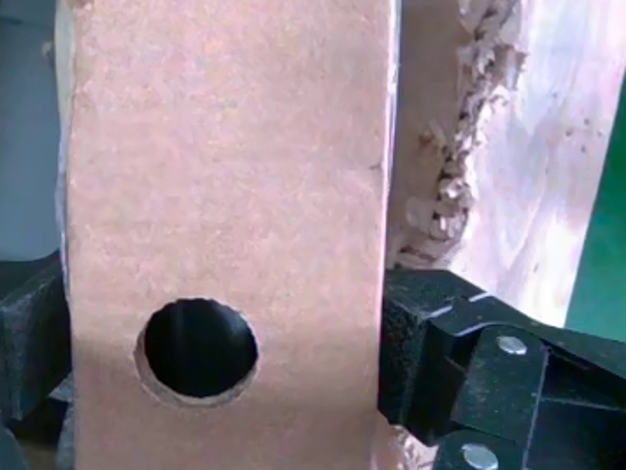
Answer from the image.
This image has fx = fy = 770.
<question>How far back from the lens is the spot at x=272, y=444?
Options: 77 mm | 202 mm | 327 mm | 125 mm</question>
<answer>125 mm</answer>
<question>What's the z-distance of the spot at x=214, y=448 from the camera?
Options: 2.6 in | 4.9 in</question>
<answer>4.9 in</answer>
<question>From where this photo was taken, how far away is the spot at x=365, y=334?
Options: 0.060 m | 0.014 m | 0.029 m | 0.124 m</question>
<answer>0.124 m</answer>
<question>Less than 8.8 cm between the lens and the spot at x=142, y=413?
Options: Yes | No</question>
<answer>No</answer>
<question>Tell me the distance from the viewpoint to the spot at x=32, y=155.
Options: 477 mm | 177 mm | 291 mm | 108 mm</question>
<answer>477 mm</answer>
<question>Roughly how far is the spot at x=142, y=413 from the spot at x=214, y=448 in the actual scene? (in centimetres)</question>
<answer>1.3 cm.</answer>
